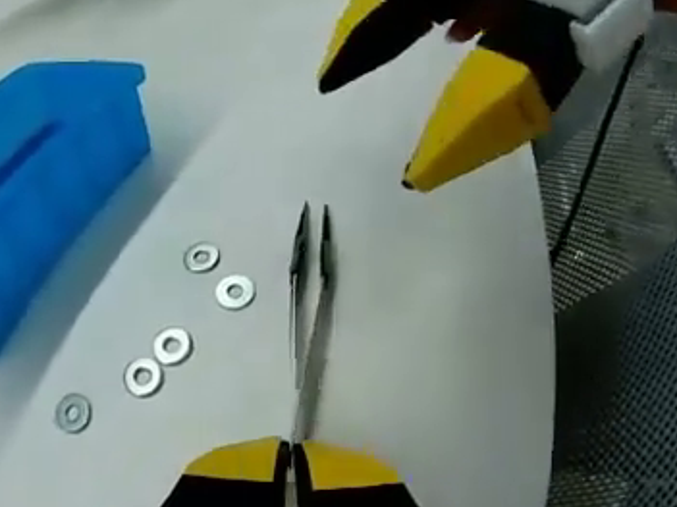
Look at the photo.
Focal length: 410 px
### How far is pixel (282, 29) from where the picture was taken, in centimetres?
Around 32.8 centimetres.

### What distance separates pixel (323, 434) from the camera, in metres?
Around 0.132 metres.

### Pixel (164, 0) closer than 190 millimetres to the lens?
No.

